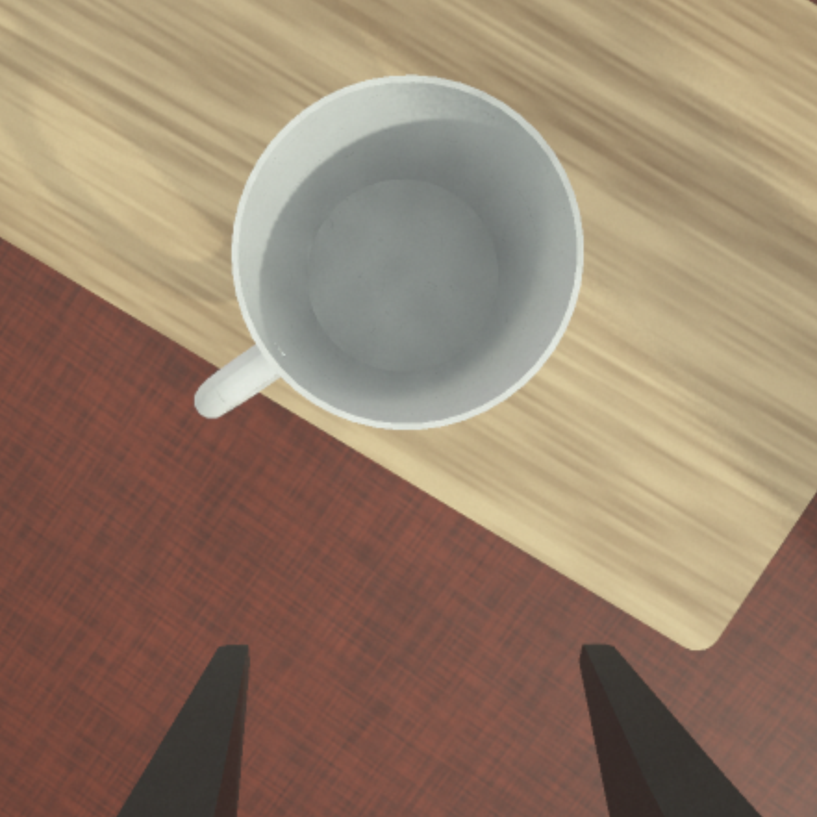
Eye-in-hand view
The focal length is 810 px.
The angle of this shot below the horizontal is 84 deg.
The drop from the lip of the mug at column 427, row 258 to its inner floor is 9.8 cm.
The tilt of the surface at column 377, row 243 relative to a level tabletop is 0 deg.
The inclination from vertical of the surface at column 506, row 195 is 4 deg.
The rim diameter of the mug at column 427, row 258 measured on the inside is 8.2 cm.
